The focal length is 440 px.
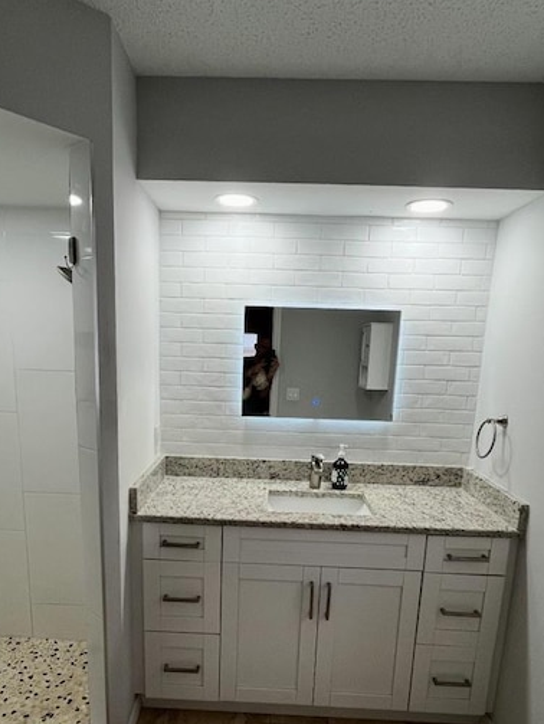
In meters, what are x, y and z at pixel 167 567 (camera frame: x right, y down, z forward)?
(-0.43, 0.86, 1.67)

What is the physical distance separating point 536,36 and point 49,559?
2.84 m

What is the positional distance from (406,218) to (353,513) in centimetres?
141

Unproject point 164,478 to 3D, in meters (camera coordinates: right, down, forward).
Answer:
(-0.55, 0.62, 2.17)

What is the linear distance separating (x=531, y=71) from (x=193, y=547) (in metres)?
2.12

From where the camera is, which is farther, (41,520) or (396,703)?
(41,520)

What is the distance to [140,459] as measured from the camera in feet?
6.06

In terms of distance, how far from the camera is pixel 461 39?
1.67 meters

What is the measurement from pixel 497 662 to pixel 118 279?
2.12 meters

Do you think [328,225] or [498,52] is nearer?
[498,52]

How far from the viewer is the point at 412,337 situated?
2300mm

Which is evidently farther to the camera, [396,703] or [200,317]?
[200,317]

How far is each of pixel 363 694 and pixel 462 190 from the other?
2.09 metres

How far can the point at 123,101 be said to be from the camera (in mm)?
1703

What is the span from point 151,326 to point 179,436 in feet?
1.87

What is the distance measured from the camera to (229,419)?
2274 mm

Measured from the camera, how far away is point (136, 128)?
6.14 ft

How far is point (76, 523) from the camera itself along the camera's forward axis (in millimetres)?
2125

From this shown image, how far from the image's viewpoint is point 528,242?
1988 mm

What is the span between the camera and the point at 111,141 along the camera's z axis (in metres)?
1.56

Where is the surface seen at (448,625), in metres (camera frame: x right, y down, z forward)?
(0.73, 1.10, 1.68)
